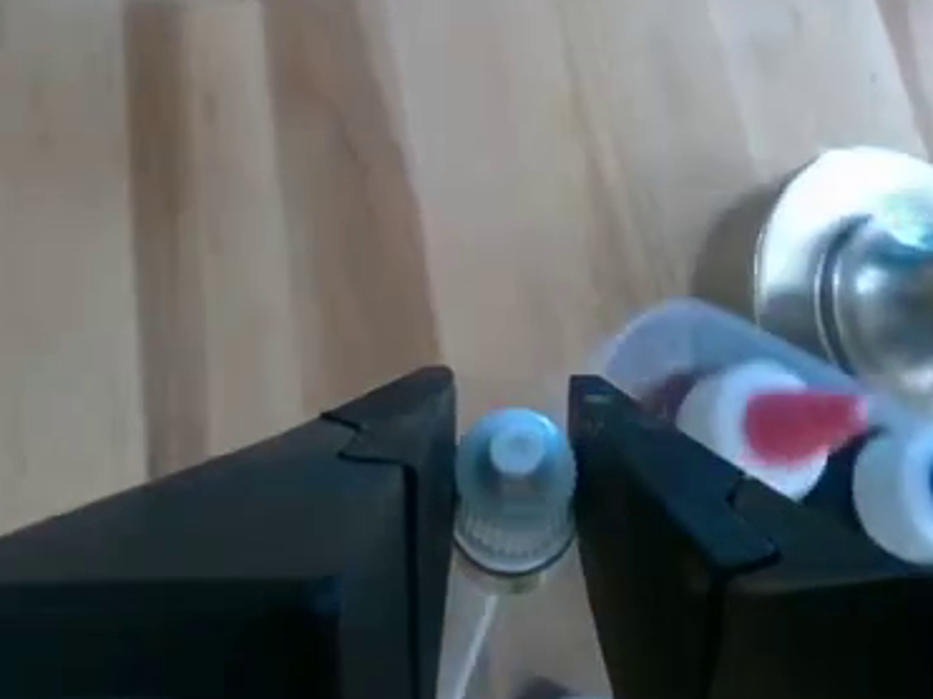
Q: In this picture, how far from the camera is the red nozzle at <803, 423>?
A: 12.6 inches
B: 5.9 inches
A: B
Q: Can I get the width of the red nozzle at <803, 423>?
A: 0.5 inches.
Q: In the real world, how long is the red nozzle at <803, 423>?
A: 0.8 inches.
